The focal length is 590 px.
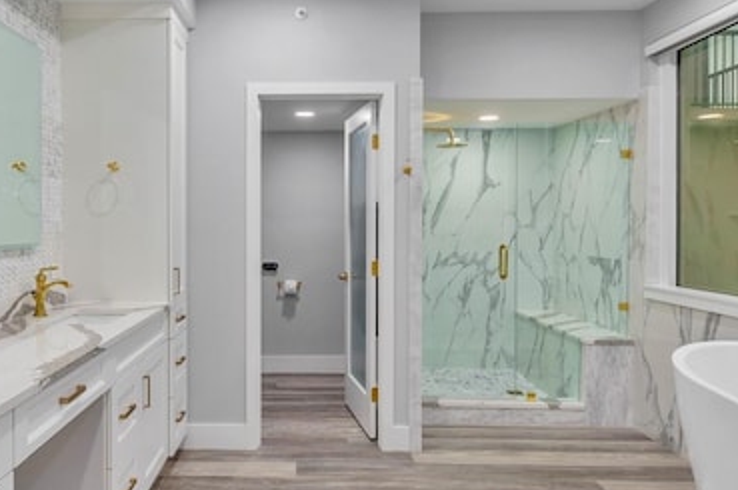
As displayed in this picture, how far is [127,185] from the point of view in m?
2.87

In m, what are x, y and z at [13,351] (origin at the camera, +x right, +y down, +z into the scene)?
(-1.14, 0.34, 1.74)

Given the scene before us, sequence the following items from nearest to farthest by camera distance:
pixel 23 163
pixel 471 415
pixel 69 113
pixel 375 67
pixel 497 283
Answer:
1. pixel 23 163
2. pixel 69 113
3. pixel 375 67
4. pixel 471 415
5. pixel 497 283

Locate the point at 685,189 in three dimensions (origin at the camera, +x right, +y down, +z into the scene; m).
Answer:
(1.89, -0.35, 3.86)

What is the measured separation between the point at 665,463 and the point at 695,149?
1823 millimetres

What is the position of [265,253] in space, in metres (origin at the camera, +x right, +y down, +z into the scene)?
(-0.95, 0.07, 5.14)

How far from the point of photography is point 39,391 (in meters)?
1.42

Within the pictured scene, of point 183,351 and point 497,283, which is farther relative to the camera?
point 497,283

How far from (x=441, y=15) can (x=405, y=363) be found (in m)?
2.24

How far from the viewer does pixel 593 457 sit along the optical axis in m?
3.59

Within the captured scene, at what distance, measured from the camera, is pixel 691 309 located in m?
3.66

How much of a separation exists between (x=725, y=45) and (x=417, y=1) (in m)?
1.68

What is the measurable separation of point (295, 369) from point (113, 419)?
3.16 metres

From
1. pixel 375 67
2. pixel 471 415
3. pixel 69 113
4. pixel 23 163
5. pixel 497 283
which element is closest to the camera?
pixel 23 163

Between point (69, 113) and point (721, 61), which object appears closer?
point (69, 113)

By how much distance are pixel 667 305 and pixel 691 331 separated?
24cm

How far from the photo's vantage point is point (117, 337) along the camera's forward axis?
2.05 metres

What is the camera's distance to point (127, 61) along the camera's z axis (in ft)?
9.30

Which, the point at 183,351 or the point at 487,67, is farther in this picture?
the point at 487,67

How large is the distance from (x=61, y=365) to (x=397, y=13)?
270 cm

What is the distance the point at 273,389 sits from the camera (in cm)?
467

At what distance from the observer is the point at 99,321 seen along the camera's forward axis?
94.7 inches

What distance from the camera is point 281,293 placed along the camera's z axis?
16.8ft
